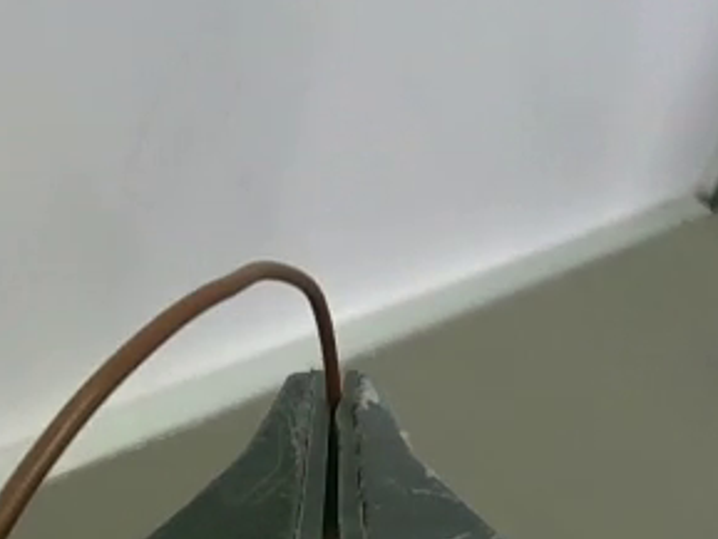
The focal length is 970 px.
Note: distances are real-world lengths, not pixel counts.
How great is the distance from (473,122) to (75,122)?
228mm

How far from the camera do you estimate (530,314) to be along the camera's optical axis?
0.554 m

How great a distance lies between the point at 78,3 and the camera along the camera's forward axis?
33.2 cm

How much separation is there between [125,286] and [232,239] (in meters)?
0.055

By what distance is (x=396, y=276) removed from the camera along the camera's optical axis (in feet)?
1.789

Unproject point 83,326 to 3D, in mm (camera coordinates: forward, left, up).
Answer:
(417, 120, -25)

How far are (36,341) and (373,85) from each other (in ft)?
0.621

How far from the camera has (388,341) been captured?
0.515m

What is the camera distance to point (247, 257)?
0.460m

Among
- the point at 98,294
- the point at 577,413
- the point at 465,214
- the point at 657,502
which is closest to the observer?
the point at 98,294

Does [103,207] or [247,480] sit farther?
[103,207]

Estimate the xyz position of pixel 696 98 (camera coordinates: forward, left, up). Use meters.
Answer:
(0.657, -0.226, 0.115)

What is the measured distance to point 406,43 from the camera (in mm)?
448

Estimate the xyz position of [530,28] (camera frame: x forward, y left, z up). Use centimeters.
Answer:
(50.2, -8.8, 12.4)

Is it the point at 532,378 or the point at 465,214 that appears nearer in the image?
the point at 532,378

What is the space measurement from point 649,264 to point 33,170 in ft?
1.322

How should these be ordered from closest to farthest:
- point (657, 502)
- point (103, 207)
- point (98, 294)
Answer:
point (103, 207) < point (98, 294) < point (657, 502)

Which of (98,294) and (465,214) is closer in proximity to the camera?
(98,294)

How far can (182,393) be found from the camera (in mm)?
457

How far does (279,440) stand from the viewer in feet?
0.368

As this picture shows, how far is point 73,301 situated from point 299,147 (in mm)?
122

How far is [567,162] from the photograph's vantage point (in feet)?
1.961

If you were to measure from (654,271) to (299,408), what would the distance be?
20.73 inches
